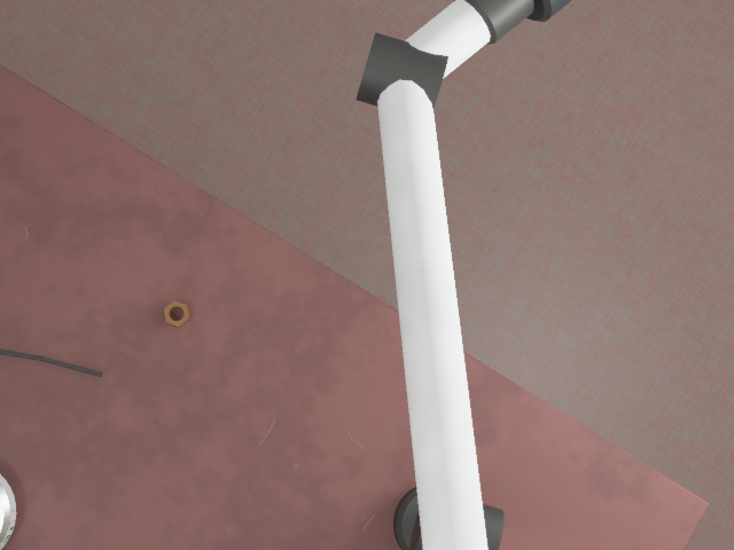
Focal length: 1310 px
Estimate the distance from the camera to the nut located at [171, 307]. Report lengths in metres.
1.08 m
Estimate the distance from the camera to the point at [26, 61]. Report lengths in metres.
1.94 m
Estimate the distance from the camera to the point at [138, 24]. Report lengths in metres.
1.96 m
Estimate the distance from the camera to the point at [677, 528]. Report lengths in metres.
1.10 m
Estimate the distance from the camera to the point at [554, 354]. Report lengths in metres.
1.94 m
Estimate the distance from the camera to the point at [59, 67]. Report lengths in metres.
1.94 m
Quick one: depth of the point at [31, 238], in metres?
1.09 m
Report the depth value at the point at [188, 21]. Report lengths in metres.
1.97 m
